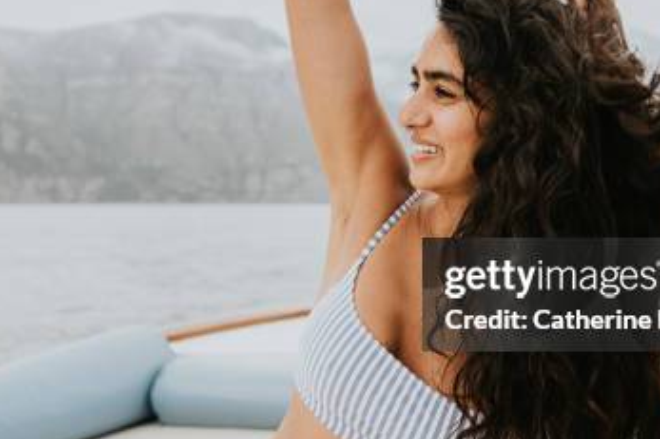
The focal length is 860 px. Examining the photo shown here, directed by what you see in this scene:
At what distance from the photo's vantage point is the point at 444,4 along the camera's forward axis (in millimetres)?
1257

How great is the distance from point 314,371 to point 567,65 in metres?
0.56

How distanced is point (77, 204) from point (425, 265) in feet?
58.1

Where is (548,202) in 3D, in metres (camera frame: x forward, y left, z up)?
(1.20, -0.30, 0.02)

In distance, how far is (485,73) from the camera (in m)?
1.19

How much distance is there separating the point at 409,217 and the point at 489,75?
0.27 meters

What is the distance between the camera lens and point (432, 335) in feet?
4.10

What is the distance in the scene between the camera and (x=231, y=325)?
4.03 metres

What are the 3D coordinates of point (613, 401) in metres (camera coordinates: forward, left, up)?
(1.26, -0.41, -0.26)

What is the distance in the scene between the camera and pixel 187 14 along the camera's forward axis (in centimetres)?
2358

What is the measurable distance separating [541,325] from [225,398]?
6.46 ft

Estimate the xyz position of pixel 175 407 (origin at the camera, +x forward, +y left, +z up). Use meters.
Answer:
(3.12, 0.55, -0.67)

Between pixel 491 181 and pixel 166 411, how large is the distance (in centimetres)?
223

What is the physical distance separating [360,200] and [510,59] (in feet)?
1.11

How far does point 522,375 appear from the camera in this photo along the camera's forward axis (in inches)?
48.2

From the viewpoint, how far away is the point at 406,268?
1.31 m

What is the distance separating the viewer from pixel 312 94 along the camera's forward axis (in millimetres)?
1372

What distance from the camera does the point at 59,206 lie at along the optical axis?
58.6ft
